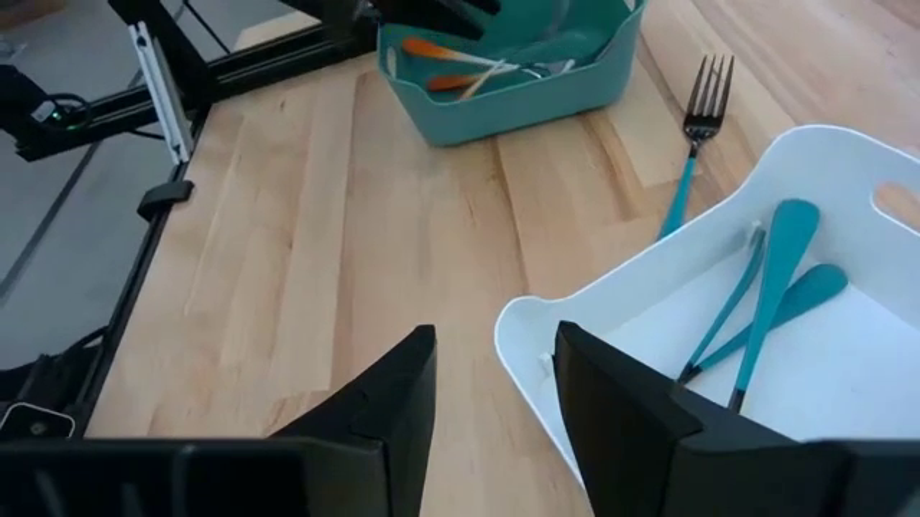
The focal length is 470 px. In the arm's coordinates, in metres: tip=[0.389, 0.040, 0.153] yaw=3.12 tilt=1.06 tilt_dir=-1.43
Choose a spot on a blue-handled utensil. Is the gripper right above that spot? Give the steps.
Blue-handled utensil: pixel (822, 282)
Going straight down, the gripper lands at: (565, 493)
Gap right in the image ≈ 0.149 m
Gap up in the image ≈ 0.092 m
Image right, in the arm's axes = (cos(yaw), sin(yaw)) = (cos(3.12), sin(3.12)) = (-1.000, 0.022)
Image up, in the arm's axes = (-sin(yaw), cos(yaw)) = (-0.022, -1.000)
Move = gap right · image right + gap up · image up = 0.149 · (-1.000, 0.022) + 0.092 · (-0.022, -1.000) = (-0.151, -0.089) m
New position = tip + move = (0.389, 0.040) + (-0.151, -0.089) = (0.238, -0.049) m
Distance to move = √((-0.151)² + (-0.089)²) = 0.175 m
Lined up (within 0.02 m)? 0.175 ≥ 0.02, so no
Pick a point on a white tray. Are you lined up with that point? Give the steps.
White tray: pixel (835, 385)
Going straight down, the gripper lands at: (565, 493)
Gap right in the image ≈ 0.134 m
Gap up in the image ≈ 0.039 m
Image right, in the arm's axes = (cos(yaw), sin(yaw)) = (cos(3.12), sin(3.12)) = (-1.000, 0.022)
Image up, in the arm's axes = (-sin(yaw), cos(yaw)) = (-0.022, -1.000)
Move = gap right · image right + gap up · image up = 0.134 · (-1.000, 0.022) + 0.039 · (-0.022, -1.000) = (-0.135, -0.036) m
New position = tip + move = (0.389, 0.040) + (-0.135, -0.036) = (0.254, 0.004) m
Distance to move = √((-0.135)² + (-0.036)²) = 0.140 m
Lined up (within 0.02 m)? 0.140 ≥ 0.02, so no
